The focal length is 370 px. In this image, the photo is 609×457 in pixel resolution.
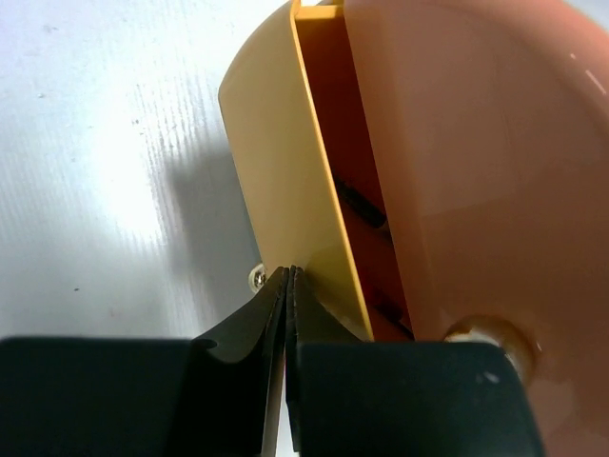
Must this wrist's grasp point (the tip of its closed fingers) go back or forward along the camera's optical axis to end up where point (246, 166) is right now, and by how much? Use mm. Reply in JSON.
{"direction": "forward", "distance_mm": 23}

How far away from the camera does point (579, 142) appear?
7.1cm

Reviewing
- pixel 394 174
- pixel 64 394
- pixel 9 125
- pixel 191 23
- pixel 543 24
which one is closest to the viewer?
pixel 64 394

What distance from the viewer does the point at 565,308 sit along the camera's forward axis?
0.082m

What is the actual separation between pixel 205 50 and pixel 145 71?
46 mm

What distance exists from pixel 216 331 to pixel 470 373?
0.207 feet

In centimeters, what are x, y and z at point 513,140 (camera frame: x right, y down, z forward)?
(4.6, -2.1, 8.2)

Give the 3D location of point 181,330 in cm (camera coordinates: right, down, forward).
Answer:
(-8.8, 6.9, 26.4)

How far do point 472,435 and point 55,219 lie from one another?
26.2 cm

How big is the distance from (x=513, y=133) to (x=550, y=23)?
0.021m

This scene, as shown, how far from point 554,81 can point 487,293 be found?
2.05 inches

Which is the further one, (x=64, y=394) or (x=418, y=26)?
(x=418, y=26)

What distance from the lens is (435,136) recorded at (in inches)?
3.93

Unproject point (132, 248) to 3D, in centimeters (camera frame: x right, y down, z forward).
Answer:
(-11.5, 0.9, 24.8)

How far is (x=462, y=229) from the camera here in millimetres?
99

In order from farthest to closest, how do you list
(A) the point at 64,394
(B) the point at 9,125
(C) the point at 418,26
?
1. (B) the point at 9,125
2. (C) the point at 418,26
3. (A) the point at 64,394

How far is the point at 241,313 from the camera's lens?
95 millimetres

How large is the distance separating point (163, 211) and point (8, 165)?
9.0 centimetres

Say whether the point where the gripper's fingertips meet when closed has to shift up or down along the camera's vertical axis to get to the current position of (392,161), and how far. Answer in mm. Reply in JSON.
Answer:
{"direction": "up", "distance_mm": 39}

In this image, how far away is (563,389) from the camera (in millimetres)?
87

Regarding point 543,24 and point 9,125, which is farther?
point 9,125

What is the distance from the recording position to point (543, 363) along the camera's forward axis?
0.089 m

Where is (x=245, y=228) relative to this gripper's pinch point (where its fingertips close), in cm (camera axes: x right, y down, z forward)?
(-3.9, -2.1, 13.4)

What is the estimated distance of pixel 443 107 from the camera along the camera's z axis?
95mm

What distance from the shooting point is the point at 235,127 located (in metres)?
0.172

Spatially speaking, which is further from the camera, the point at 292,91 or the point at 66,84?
the point at 66,84

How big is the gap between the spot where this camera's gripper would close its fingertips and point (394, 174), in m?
0.059
